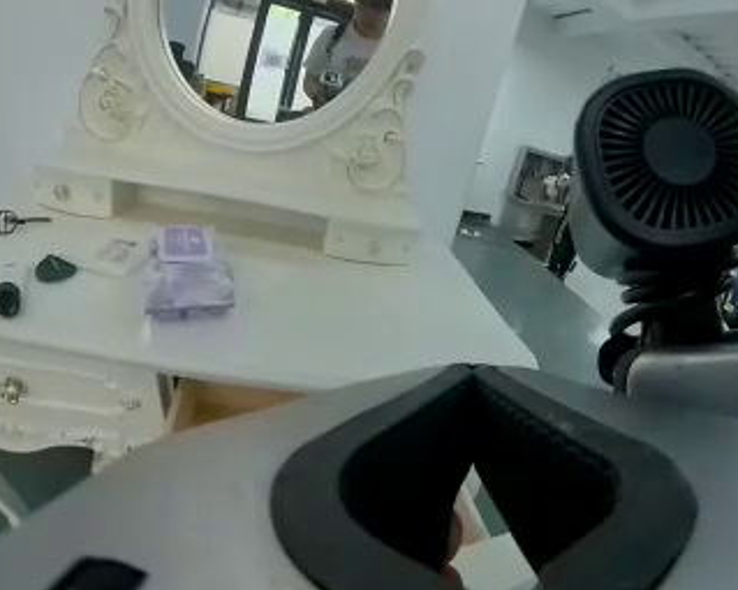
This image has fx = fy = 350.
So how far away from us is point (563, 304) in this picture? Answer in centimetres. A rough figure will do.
246cm

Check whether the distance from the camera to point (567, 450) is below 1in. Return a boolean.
false

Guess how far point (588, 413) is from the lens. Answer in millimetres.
78mm

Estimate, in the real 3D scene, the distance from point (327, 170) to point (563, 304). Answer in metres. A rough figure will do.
2.41m

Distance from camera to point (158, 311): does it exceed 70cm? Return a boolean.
false

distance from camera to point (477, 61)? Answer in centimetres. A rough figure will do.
61cm

